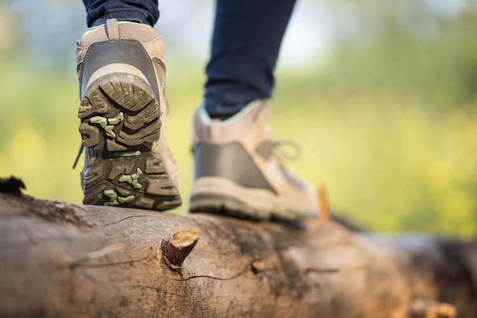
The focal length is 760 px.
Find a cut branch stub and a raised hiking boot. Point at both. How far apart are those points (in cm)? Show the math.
Cut branch stub: pixel (179, 247), depth ~ 73.2 cm
Raised hiking boot: pixel (124, 118), depth ~ 77.2 cm
Gap in the image plane ~ 14.0 cm
Depth gap = 77.2 - 73.2 = 4.0 cm
Total distance = sqrt(gap in the image plane**2 + depth gap**2) = sqrt(14.0**2 + 4.0**2) = 14.6 cm
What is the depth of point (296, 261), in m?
1.024
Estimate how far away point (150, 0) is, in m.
0.832
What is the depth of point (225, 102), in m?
1.044
